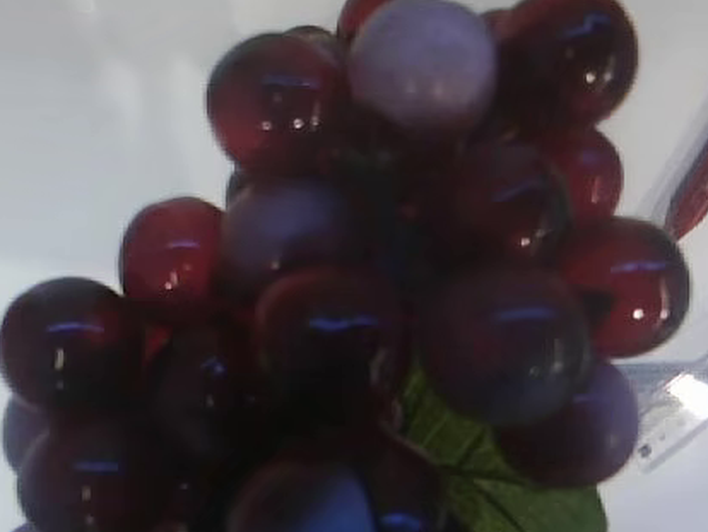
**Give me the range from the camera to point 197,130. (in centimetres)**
Estimated at 29.8 cm.

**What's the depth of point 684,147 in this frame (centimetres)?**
It's 35.9 cm away.

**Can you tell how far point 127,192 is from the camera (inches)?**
Depth: 11.6 in.

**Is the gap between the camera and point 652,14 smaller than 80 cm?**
yep

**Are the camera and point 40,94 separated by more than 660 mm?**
nope

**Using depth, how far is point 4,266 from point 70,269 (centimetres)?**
roughly 2.2 cm

